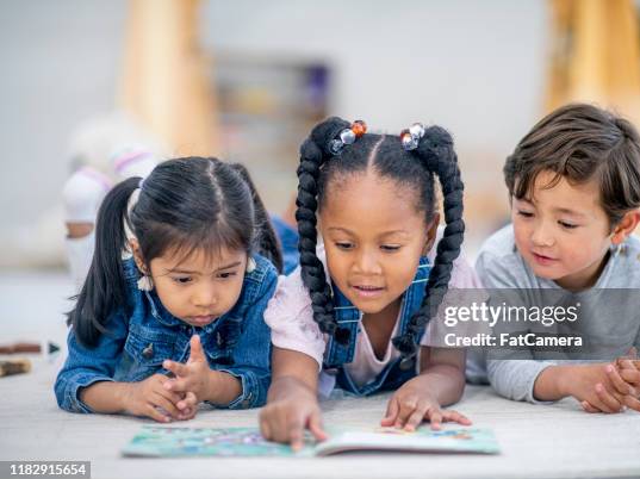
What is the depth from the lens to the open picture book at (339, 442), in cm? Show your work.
Edges: (128, 442), (498, 442)
Physical span parallel to the image plane ≈ 34.7 cm
Span in pixels = 498 − 128 = 370 px
Focal length ≈ 1560 px
Depth = focal length × physical span / span in pixels = 1560 × 34.7 / 370 = 146.3 cm
